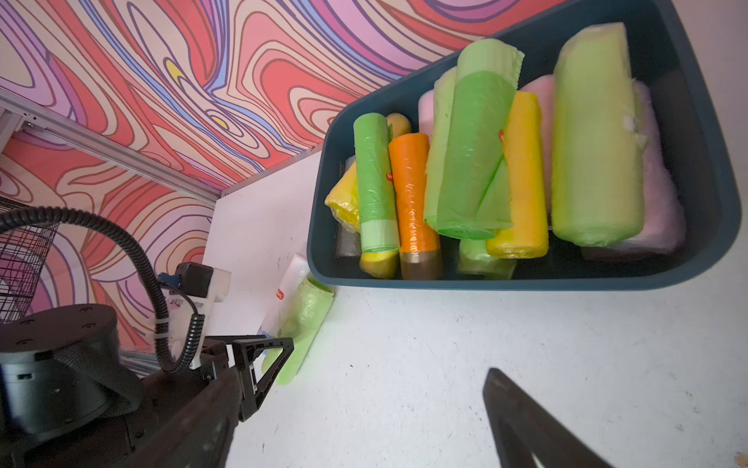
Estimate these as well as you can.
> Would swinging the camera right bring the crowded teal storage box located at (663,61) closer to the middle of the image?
yes
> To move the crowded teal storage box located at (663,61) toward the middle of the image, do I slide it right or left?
left
